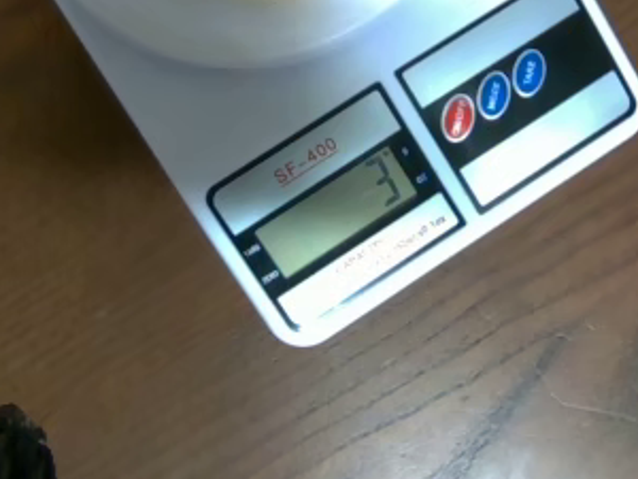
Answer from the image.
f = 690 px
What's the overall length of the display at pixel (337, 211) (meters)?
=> Approx. 0.05 meters
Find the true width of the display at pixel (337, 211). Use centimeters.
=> Approx. 2 centimeters
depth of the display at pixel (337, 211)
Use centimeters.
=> Approx. 23 centimeters
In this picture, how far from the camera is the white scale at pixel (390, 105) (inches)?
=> Approx. 9 inches
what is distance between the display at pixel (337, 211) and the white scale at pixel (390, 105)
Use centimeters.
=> Approx. 4 centimeters
